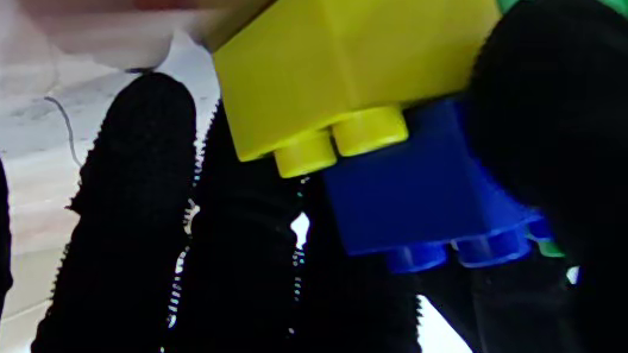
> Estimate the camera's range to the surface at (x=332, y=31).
About 8.7 centimetres.
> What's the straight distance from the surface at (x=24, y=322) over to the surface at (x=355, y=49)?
About 42.6 centimetres.
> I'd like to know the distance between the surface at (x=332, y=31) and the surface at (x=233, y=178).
About 3.8 centimetres.
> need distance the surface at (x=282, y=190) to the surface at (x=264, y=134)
About 2.2 centimetres.
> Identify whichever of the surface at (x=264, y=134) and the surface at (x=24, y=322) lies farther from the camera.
The surface at (x=24, y=322).
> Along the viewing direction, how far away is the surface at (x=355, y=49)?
About 8.8 centimetres.
